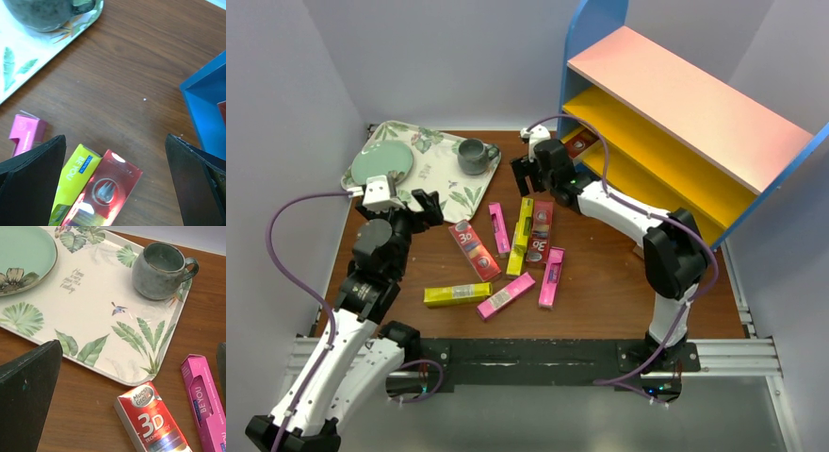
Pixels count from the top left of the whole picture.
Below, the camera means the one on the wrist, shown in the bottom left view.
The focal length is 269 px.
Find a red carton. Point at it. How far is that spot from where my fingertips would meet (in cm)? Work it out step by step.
Where the fingertips would meet: at (137, 348), depth ≈ 14.8 cm
Red carton: at (155, 429), depth ≈ 35.4 cm
Ahead = object depth - fingertip depth = 35.4 - 14.8 = 20.6 cm
Right of the fingertips ≈ 1.2 cm
Down from the fingertips ≈ 14.2 cm
Total distance = sqrt(ahead^2 + right^2 + down^2) = sqrt(20.6^2 + 1.2^2 + 14.2^2) = 25.0 cm
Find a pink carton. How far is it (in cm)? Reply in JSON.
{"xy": [209, 419], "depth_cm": 38.2}
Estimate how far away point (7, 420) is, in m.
0.093
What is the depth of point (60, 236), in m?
0.575
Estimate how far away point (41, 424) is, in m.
0.122
